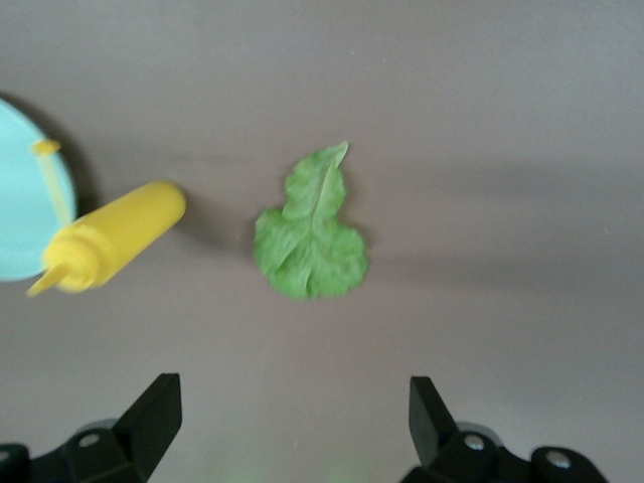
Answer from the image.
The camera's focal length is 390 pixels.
If you subtract the horizontal image position of the leaf from that of the yellow squeeze bottle at <91, 249>, measured from the left edge, is the result positive?
1. no 2. yes
Answer: 1. no
A curtain drawn sideways across the camera's view hides the leaf sooner than the yellow squeeze bottle at <91, 249>. Was it drawn from the right or left?
1. left 2. right
Answer: 2. right
If the camera had to face away from the mint-green plate at <30, 223>, which way would it rotate, left or right?
1. left 2. right
Answer: 2. right
If a lamp at the camera lit two equally pale objects, which would get more light, the leaf or the yellow squeeze bottle at <91, 249>?
1. the leaf 2. the yellow squeeze bottle
Answer: 2. the yellow squeeze bottle
